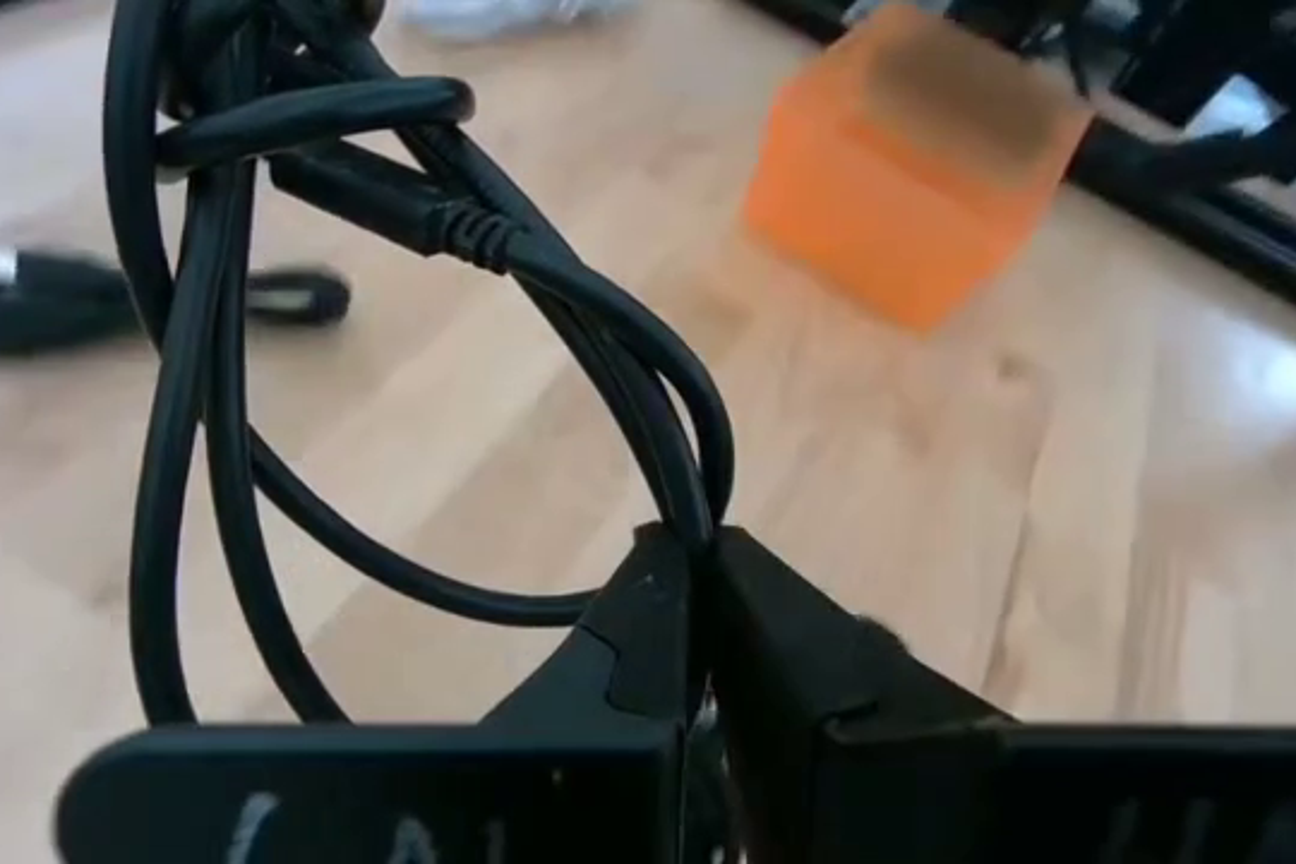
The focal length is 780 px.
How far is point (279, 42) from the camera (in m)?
0.100
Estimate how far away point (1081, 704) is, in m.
0.272
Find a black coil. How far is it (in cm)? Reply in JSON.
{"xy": [265, 70], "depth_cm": 9.8}
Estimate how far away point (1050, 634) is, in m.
0.286
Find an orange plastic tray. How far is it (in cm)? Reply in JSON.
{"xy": [922, 142], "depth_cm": 33.8}
